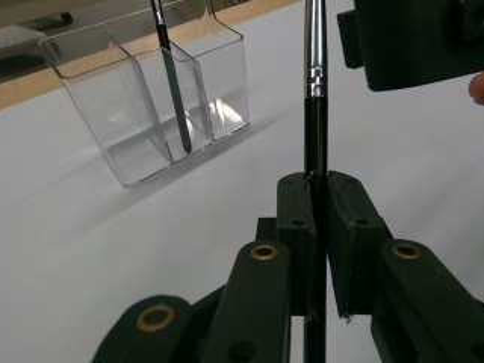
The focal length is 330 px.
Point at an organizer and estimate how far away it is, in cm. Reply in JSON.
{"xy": [139, 100], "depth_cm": 22.3}
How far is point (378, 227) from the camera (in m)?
0.07
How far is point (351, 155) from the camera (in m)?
0.29
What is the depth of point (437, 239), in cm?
23.4
